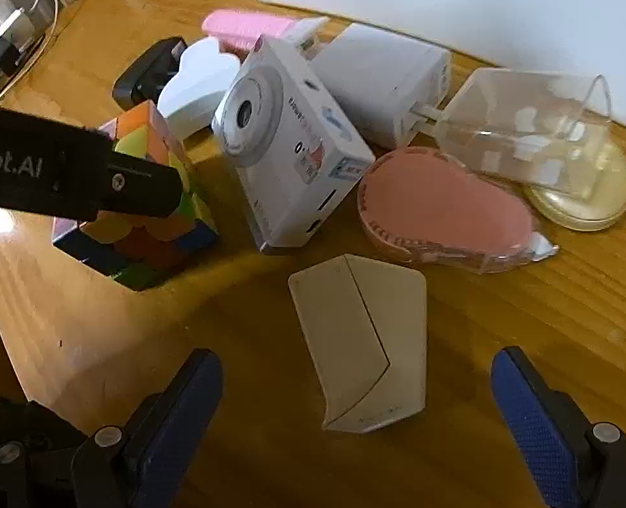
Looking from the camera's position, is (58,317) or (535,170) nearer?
(535,170)

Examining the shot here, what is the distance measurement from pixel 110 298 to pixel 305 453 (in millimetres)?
125

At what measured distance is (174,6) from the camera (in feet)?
1.02

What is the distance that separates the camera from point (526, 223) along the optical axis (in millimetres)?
133

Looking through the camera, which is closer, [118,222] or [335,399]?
[335,399]

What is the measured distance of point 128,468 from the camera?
0.220 ft

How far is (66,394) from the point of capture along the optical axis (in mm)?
173

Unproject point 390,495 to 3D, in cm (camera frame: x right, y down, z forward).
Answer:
(2.6, 8.8, 12.3)

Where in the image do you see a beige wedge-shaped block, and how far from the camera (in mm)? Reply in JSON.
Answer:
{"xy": [366, 338], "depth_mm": 123}

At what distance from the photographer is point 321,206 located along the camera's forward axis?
14.5 centimetres

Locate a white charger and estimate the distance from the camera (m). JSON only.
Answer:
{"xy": [385, 81], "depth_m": 0.158}

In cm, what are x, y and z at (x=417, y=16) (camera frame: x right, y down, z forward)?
(5.4, -13.1, 18.4)

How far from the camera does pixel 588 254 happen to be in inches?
5.36

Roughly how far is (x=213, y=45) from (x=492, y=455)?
0.872ft

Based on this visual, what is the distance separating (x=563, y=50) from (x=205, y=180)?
0.19 meters

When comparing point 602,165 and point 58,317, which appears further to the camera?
point 58,317

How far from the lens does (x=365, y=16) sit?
0.21 metres

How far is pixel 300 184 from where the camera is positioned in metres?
0.14

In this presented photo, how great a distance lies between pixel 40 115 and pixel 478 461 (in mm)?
425

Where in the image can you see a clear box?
[533, 131]
